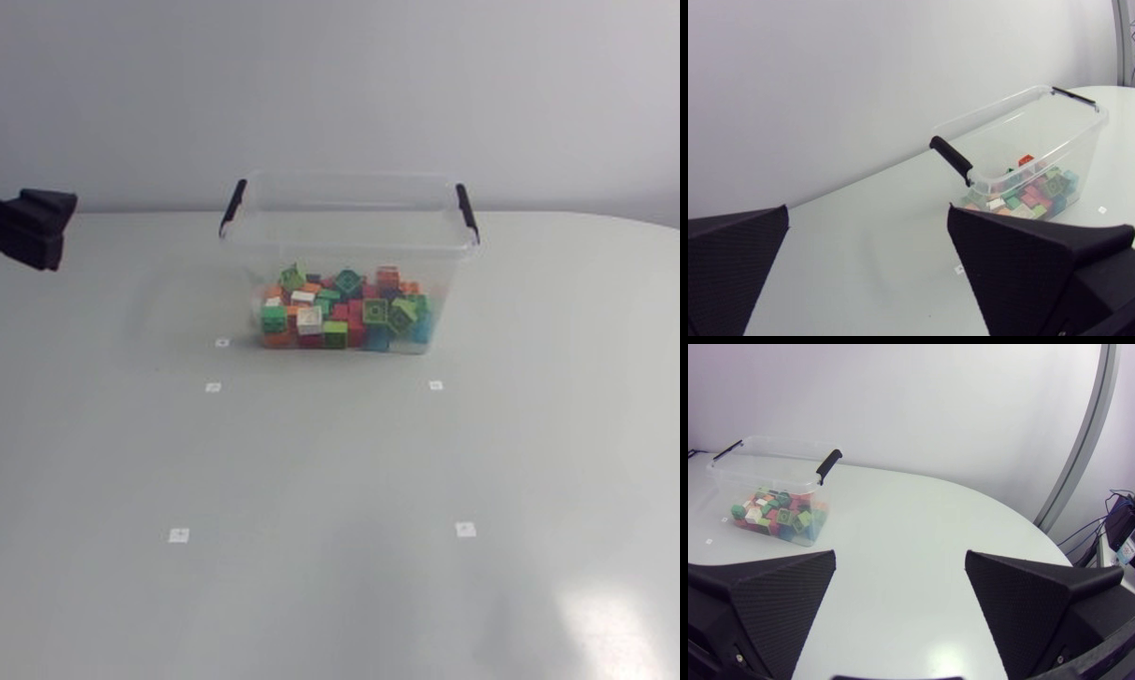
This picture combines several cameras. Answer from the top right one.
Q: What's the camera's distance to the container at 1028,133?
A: 48.4 cm.
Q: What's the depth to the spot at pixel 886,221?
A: 51.8 cm.
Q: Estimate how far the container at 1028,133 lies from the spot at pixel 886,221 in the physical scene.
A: 34.6 cm.
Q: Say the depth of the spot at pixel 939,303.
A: 34.4 cm.
